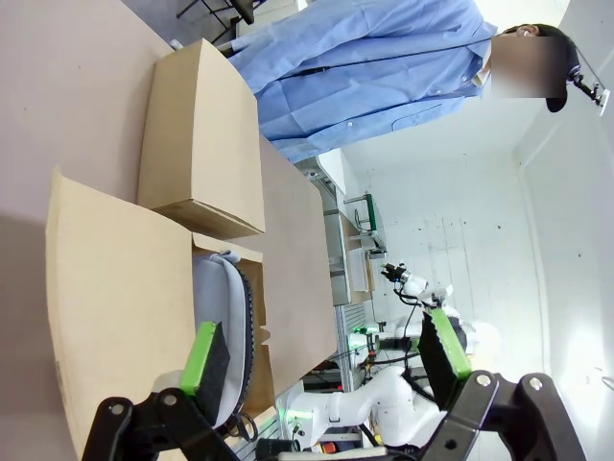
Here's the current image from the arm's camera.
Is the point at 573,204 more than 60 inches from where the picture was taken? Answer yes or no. Yes.
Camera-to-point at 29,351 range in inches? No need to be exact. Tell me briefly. The point at 29,351 sits about 9 inches away.
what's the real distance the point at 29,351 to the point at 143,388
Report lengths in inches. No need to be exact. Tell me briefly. ~5 inches
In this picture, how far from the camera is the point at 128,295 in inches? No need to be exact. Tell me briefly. The depth is 9 inches.
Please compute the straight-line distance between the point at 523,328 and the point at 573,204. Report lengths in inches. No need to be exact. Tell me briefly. Just about 52 inches.
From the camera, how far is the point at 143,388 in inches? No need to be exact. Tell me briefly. Somewhere near 9 inches.
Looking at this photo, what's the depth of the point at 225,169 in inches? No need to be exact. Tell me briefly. It's 17 inches away.
